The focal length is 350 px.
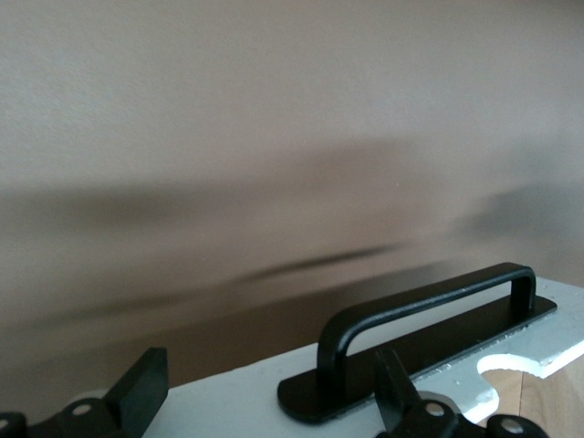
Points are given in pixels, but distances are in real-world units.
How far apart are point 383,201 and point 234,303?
170 millimetres

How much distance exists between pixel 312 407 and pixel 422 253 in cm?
28.7

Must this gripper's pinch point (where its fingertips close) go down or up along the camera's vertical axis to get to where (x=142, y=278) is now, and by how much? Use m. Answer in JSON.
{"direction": "up", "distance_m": 0.024}

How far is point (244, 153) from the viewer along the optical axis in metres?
0.261

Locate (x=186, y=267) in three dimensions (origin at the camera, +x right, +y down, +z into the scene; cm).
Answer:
(-7.8, 3.2, 25.5)

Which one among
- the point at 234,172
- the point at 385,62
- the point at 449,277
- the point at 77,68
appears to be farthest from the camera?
the point at 449,277

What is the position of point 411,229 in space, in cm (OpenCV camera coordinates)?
(12.3, 0.7, 37.3)

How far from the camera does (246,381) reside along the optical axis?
6.34 inches

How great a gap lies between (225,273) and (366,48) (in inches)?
8.62

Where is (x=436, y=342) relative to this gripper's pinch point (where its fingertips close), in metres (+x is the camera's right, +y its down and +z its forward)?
(0.083, -0.001, 0.016)

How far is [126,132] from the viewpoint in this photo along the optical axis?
0.217m

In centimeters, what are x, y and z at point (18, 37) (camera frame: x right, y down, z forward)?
(-14.4, -9.7, 18.4)

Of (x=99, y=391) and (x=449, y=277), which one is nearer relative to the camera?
(x=99, y=391)

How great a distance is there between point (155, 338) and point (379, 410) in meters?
0.177

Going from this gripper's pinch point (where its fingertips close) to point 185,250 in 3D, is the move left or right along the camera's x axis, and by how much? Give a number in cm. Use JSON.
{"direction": "left", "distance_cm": 6.7}

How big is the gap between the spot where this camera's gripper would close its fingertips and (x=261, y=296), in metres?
0.131

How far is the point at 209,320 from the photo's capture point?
0.275 m

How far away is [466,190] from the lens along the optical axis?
41.0 cm

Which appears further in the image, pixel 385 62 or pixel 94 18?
pixel 385 62

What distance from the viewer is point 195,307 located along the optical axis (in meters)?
0.267

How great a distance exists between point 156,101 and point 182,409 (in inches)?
6.98

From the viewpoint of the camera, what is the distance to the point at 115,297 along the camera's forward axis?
0.234 metres

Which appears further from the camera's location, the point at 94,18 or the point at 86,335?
the point at 86,335

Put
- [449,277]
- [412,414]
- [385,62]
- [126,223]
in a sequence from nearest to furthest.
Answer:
[412,414] < [126,223] < [385,62] < [449,277]

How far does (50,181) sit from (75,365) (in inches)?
4.78

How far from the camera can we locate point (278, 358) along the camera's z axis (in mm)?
178

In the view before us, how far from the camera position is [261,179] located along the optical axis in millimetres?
272
